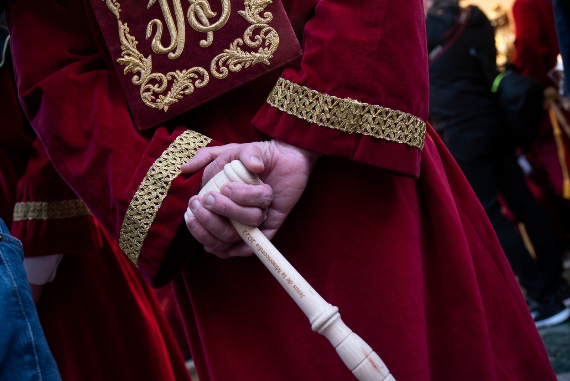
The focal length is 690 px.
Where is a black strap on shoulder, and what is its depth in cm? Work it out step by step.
Location: (451, 35)
Opposite edges: (429, 63), (470, 6)
Span in the image = sqrt((470 - 429)^2 + (63 - 6)^2) = 70 px
Physical span: about 22.0 cm
Distance = focal length * physical span / span in the image = 690 * 22.0 / 70 = 216.9 cm
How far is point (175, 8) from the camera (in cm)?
99.5
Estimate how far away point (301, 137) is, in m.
0.938
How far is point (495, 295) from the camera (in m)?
1.046
